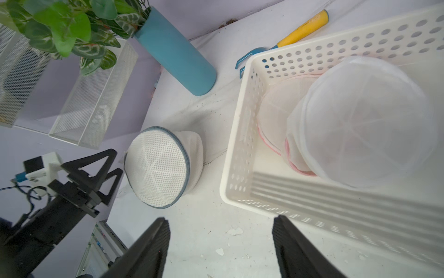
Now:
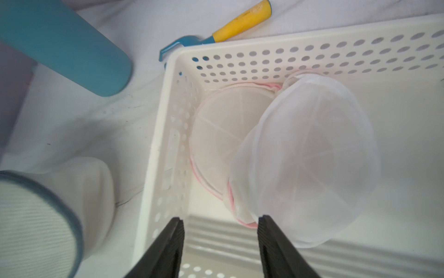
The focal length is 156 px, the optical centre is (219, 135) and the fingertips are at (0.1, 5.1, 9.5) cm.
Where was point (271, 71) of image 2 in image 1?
[325, 62]
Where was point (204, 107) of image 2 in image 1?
[268, 94]
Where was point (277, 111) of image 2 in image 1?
[323, 85]
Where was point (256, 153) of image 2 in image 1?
[304, 119]
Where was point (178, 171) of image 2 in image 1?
[249, 136]
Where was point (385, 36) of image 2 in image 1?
[427, 18]
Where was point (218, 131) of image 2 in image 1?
[280, 111]
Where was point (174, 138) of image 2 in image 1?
[247, 112]
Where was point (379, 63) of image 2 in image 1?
[435, 42]
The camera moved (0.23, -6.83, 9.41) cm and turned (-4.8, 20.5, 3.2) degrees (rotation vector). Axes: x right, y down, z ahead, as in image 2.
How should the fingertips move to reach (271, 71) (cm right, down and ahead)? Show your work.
Match in image 1: (325, 62)
Lens distortion: small, but non-square pixels can throw off triangulation
Depth ≈ 20.7 cm
Right of the camera ≈ 6.9 cm
Down from the camera ≈ -7.9 cm
From the fingertips = (right, down, depth) − fingertips = (6.9, -7.9, 20.7) − (0.1, 5.1, 9.5) = (6.8, -13.0, 11.2) cm
Would closing now pinch that exact spot? no
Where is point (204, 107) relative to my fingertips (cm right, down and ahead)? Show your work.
Match in image 1: (268, 94)
Lens distortion: small
Without the rotation = (268, 94) rotated by (4.8, -20.5, -3.2) degrees = (208, 81)
Shift in y = 81 − 107 = -26 px
Pixels from centre = 81 − 135 = -54 px
Depth = (focal length × move down − pixels from centre × move ahead) / shift = (156 × (-6.83) − (-54) × 9.41) / (-26) = (-1065.48 − (-508.14)) / (-26) = -557.34 / (-26) = 21.4 cm
Right of the camera ≈ -2.1 cm
Down from the camera ≈ -3.7 cm
From the fingertips = (right, down, depth) − fingertips = (-2.1, -3.7, 21.4) − (0.1, 5.1, 9.5) = (-2.2, -8.8, 11.9) cm
Would closing now pinch that exact spot? no
